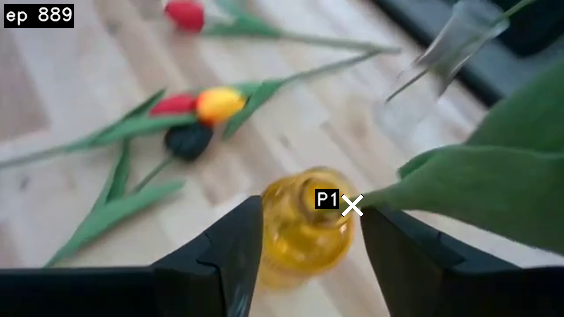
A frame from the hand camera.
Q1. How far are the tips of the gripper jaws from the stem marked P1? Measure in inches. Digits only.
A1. 0.6

